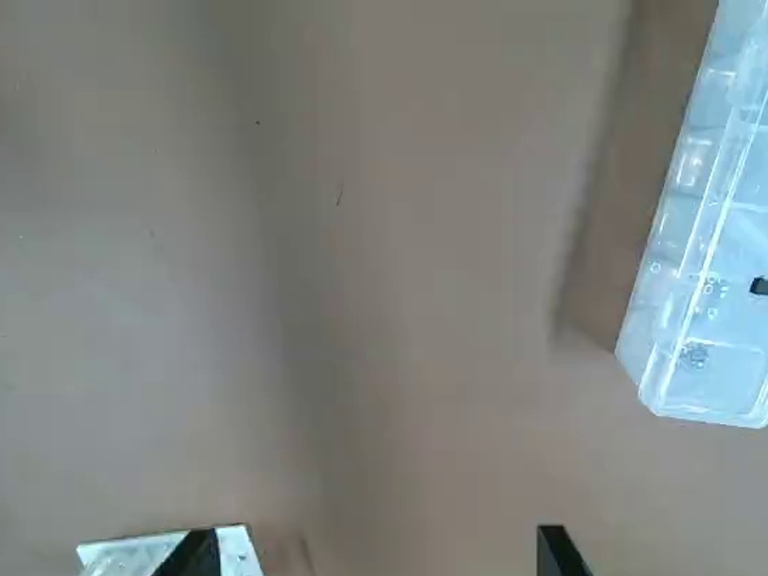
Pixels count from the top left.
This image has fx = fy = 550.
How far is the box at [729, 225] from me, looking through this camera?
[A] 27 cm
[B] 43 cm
B
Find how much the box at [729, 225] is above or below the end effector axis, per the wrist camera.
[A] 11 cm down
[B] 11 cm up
B
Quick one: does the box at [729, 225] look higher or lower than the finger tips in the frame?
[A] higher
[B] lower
A
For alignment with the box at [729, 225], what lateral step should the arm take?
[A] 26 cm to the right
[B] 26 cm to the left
A
